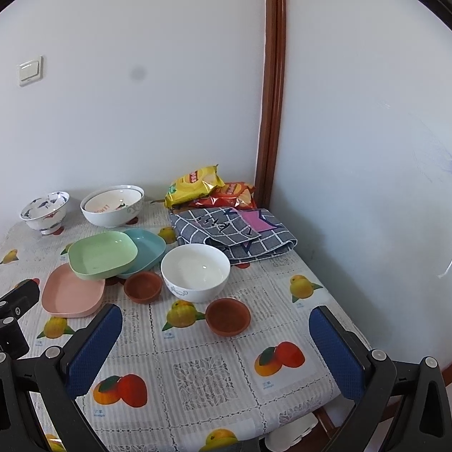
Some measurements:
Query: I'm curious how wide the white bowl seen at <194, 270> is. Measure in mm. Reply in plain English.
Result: In reality, the white bowl seen at <194, 270> is 118 mm wide.
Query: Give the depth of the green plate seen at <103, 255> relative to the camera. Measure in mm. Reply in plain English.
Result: The estimated depth of the green plate seen at <103, 255> from the camera is 433 mm.
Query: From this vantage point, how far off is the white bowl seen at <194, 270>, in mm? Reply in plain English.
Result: From the lens, the white bowl seen at <194, 270> is about 426 mm away.
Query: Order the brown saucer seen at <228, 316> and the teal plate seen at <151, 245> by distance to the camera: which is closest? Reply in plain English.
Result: When the brown saucer seen at <228, 316> and the teal plate seen at <151, 245> are compared by distance to the camera, the closer is the brown saucer.
